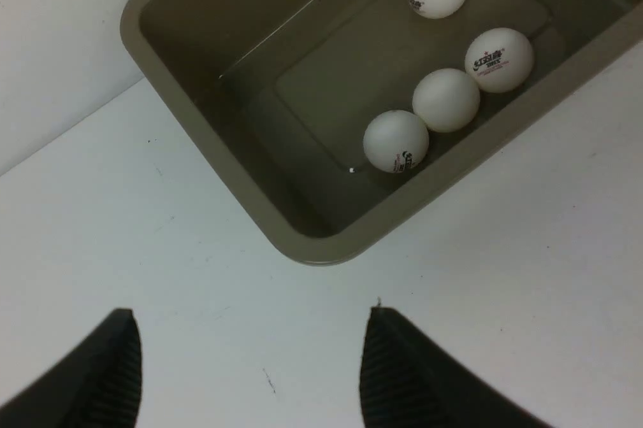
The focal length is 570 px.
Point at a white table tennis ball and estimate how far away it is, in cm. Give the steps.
Pixel: (395, 139)
Edges: (362, 141), (428, 141)
Apparent size = 428 - 362 = 66 px
Physical size: about 4.0 cm
Distance = focal length * physical size / apparent size = 570 * 4.0 / 66 = 34.5 cm
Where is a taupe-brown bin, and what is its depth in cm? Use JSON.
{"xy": [278, 53], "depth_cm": 42.9}
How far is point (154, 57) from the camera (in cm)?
33.9
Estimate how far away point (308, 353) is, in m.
0.36
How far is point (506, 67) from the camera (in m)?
0.35
